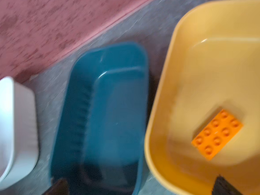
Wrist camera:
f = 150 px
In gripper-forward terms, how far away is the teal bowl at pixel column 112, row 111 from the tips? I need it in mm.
201 mm from the fingertips.
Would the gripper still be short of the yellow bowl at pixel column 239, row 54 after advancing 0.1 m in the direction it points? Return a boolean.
True
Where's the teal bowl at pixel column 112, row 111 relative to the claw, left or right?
The teal bowl at pixel column 112, row 111? left.
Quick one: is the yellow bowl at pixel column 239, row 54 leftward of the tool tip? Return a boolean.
False
